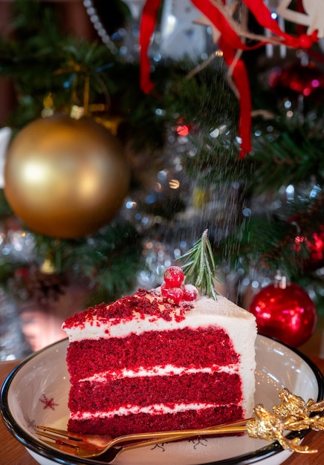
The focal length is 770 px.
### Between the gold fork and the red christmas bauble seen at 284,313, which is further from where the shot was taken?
That's the red christmas bauble.

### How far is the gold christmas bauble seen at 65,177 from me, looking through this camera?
Roughly 0.644 meters.

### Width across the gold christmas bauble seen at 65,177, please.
I'd put it at 0.100 meters.

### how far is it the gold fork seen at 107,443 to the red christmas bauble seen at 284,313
About 0.187 meters.

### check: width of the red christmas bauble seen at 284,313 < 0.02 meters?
No.

